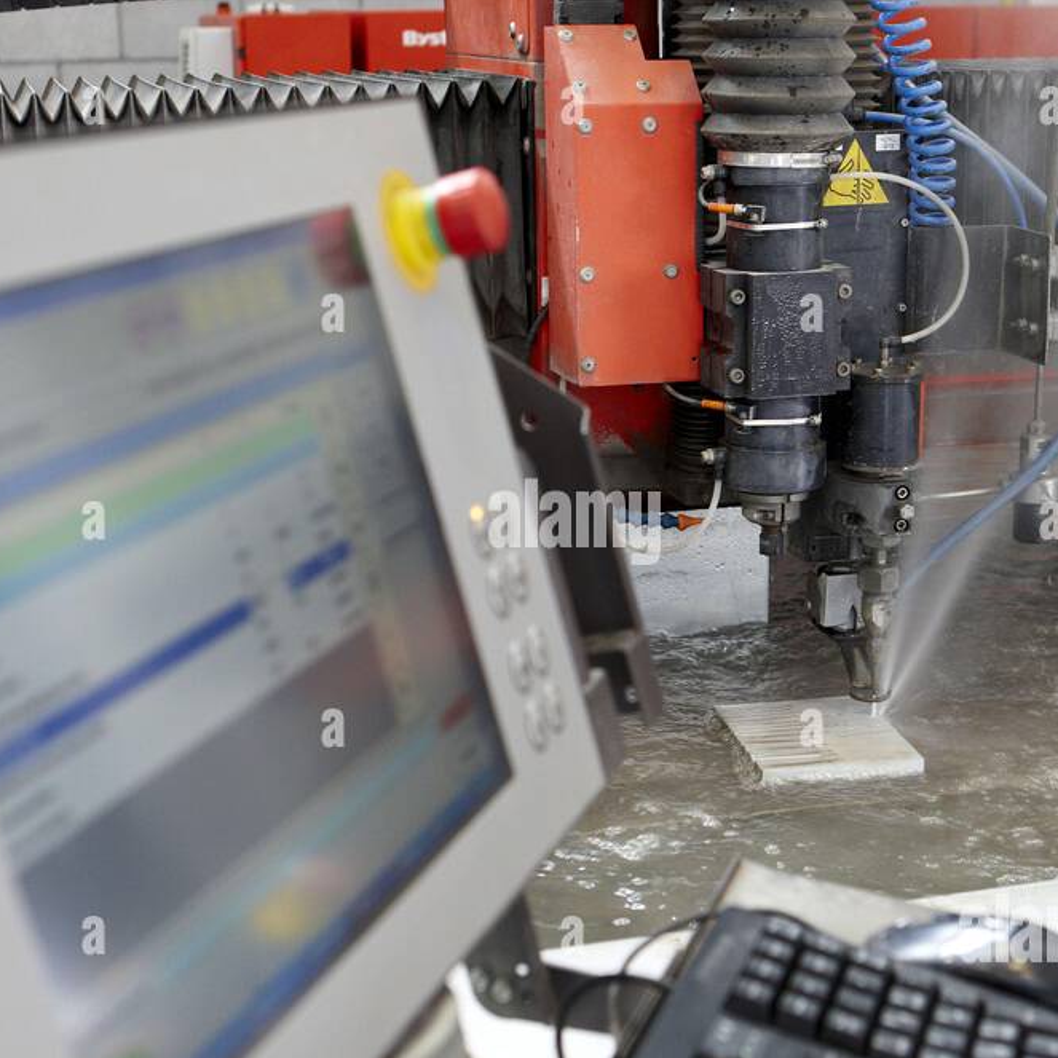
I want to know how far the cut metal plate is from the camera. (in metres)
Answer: 2.55 metres.
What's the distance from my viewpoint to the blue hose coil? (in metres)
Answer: 2.40 metres.
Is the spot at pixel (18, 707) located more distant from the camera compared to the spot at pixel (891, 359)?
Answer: No.
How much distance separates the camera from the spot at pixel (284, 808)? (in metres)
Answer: 1.00 metres.
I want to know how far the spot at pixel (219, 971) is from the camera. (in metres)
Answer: 0.97 metres.
